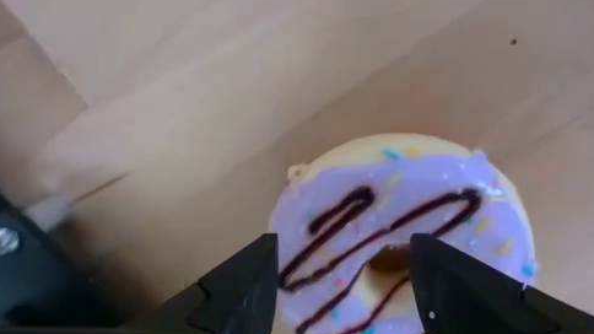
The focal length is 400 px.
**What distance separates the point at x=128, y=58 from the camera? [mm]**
About 135 mm.

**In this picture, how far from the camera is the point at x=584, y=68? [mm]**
It's about 117 mm away.

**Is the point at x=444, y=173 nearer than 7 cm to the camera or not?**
no

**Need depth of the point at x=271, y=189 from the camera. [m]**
Depth: 0.145 m.

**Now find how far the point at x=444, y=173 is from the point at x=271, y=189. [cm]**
They're about 6.5 cm apart.

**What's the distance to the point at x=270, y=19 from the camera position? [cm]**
About 12.5 cm from the camera.

